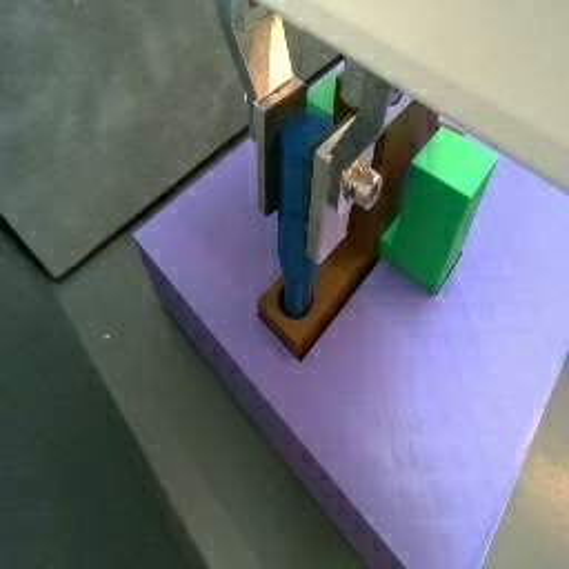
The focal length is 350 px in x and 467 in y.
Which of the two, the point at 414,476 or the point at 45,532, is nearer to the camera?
the point at 45,532

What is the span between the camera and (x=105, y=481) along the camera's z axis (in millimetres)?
168

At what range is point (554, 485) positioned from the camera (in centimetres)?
19.6

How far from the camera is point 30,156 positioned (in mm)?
277

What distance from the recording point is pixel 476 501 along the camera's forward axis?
0.146 m

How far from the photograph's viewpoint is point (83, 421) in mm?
188

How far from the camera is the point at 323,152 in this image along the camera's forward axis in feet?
0.388

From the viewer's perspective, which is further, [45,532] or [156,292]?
[156,292]

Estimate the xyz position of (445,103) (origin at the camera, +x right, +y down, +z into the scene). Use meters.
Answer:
(0.032, -0.026, 0.066)

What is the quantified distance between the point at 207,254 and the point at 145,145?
150 mm

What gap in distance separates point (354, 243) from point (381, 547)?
0.389ft

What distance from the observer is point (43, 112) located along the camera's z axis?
0.921ft

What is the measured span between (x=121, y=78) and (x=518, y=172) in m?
0.326

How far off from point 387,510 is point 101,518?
0.122 meters

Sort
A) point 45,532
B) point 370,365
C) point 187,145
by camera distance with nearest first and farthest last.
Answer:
point 45,532 < point 370,365 < point 187,145

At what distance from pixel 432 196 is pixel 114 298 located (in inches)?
9.40

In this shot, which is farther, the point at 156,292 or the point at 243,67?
the point at 156,292

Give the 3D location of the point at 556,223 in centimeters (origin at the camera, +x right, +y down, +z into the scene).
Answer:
(17.6, -3.0, 21.7)

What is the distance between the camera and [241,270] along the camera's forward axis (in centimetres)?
21.5

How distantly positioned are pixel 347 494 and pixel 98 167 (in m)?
0.280

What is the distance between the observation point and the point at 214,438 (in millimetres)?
220

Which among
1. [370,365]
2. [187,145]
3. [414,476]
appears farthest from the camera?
[187,145]

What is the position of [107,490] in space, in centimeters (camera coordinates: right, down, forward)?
(-8.1, 7.3, 16.5)
